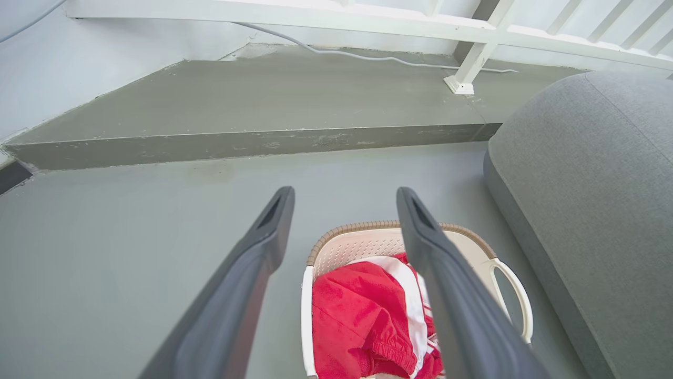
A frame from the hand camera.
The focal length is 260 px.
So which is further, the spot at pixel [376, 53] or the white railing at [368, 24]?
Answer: The spot at pixel [376, 53]
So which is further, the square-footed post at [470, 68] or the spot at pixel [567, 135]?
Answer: The square-footed post at [470, 68]
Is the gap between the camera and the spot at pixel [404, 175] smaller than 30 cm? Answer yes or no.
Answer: No
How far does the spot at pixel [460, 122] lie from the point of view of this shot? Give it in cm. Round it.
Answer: About 69 cm
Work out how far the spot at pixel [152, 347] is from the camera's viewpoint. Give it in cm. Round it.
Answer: About 37 cm
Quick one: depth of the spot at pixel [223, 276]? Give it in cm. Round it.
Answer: About 7 cm
